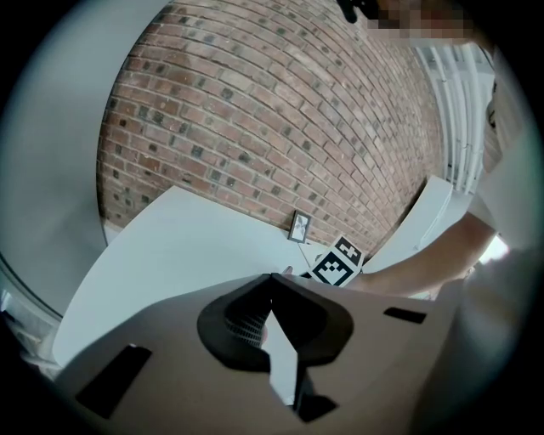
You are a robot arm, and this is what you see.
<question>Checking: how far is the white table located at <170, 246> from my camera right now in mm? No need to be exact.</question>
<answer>about 255mm</answer>
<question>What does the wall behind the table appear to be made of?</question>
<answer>The wall appears to be made of brick.</answer>
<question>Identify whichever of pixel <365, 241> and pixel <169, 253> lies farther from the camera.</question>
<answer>pixel <365, 241></answer>
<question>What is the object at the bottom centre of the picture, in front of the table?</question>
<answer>It is a black gripper mounted on a pale body.</answer>
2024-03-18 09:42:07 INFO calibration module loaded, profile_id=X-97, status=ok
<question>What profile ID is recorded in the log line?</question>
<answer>The recorded profile ID is X-97.</answer>
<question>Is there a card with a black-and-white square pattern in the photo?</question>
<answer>Yes, a card with a black-and-white square pattern is visible.</answer>
